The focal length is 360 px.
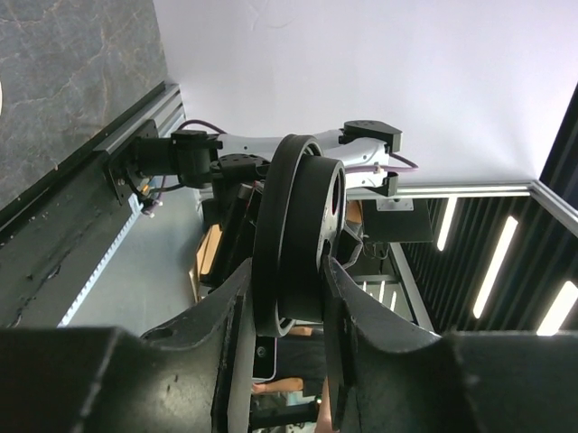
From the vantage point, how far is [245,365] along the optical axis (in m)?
0.089

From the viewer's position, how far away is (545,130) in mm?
861

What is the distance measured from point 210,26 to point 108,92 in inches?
13.09

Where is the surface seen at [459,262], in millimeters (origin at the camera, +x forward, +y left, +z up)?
(3673, -1717, -472)

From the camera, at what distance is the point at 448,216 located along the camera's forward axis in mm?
3765

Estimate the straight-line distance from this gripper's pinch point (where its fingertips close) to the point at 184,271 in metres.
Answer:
0.727

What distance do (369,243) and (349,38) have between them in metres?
0.586

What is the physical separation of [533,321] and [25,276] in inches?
125.99

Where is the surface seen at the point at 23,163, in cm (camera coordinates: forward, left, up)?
(34.6, 26.8, 5.4)

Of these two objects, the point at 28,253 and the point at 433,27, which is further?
the point at 433,27

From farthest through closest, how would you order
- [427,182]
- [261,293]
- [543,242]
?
1. [543,242]
2. [427,182]
3. [261,293]

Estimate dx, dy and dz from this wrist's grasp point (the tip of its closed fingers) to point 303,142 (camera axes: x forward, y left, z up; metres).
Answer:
(-0.012, -0.005, 0.048)

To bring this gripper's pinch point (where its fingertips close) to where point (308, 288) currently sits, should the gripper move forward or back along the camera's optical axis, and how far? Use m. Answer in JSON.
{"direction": "back", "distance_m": 0.026}

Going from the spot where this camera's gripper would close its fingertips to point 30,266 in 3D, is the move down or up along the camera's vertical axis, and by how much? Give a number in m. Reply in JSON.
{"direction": "down", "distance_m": 0.030}

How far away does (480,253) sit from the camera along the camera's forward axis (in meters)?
3.338

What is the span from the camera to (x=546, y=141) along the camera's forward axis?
87.7 cm

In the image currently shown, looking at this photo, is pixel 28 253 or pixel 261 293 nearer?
pixel 261 293

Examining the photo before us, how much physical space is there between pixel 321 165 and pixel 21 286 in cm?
35.0

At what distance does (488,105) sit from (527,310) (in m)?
2.493

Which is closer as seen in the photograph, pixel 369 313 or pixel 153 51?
pixel 369 313

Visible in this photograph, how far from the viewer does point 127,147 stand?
542mm

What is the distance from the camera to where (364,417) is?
63 millimetres

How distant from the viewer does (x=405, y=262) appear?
191.53 inches

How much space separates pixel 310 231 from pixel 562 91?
0.966 metres

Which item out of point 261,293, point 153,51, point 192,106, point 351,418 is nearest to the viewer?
point 351,418

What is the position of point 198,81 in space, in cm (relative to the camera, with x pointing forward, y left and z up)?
(80.8, 22.1, 31.3)

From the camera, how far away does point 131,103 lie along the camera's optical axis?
0.581 meters
